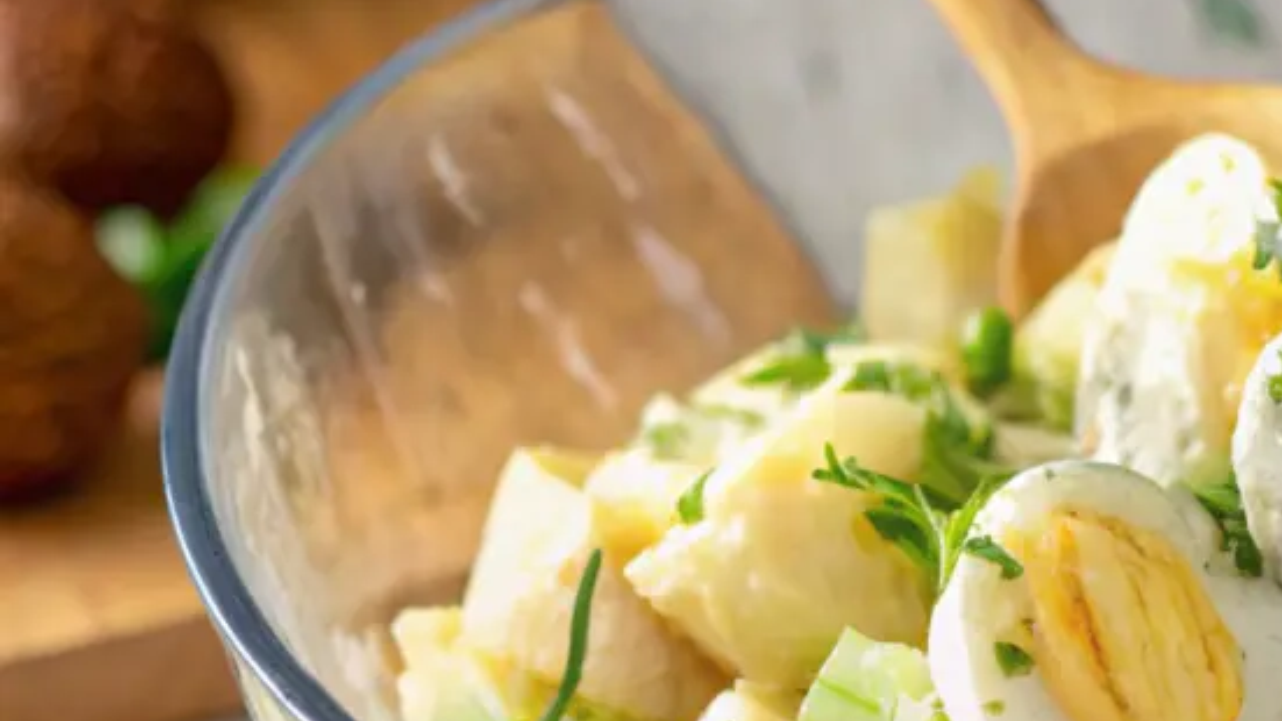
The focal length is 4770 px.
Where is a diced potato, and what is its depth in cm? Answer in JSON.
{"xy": [792, 545], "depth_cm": 56.1}
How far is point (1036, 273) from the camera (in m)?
0.648
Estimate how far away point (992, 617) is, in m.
0.517
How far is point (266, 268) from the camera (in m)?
0.604
